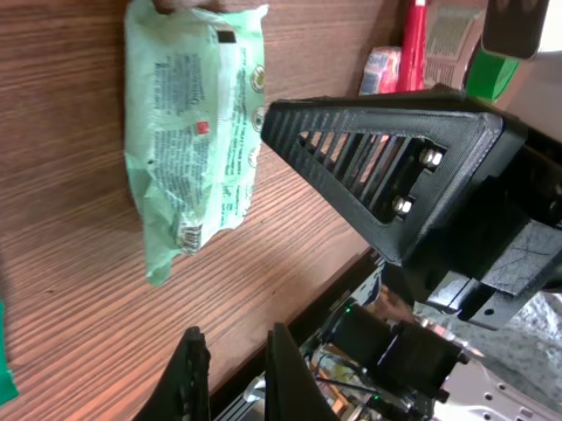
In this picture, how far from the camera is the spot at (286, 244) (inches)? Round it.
14
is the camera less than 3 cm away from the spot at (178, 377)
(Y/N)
N
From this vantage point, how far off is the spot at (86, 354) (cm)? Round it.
21
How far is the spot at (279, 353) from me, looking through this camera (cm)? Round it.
8
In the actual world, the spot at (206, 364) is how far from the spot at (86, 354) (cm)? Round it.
17
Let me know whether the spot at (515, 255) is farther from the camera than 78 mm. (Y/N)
Y
